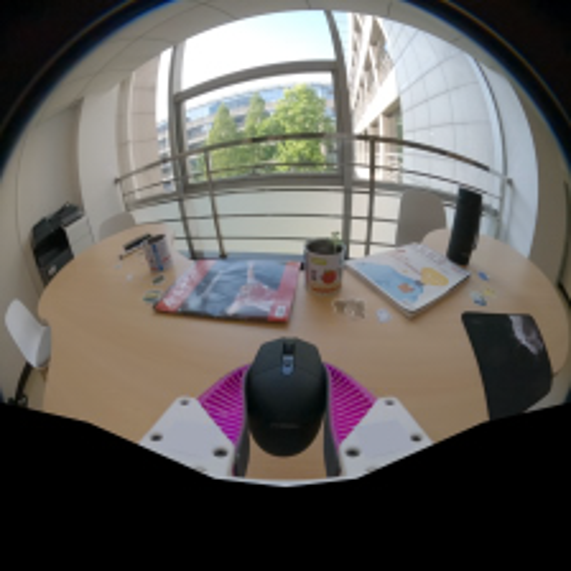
> How long would a straight line from the spot at (x=411, y=169) to the spot at (x=337, y=138) be? Answer in m. Tell me briefly.
Best guess: 0.60 m.
> Say the depth of the spot at (x=404, y=363). Answer in m. Tell me briefly.
0.27 m or so.
> Check if the spot at (x=337, y=138) is closer to camera than the spot at (x=240, y=179). Return a boolean.
true
> The spot at (x=411, y=169) and the spot at (x=151, y=217): which is further from the camera? Answer in a sentence.
It would be the spot at (x=151, y=217).
> How far is the spot at (x=240, y=179) away from the spot at (x=404, y=363)? Answer in m. Answer in a sentence.
My estimate is 1.81 m.
> Give me the depth of the spot at (x=388, y=238). Answer in m. Tell me briefly.
1.61 m.
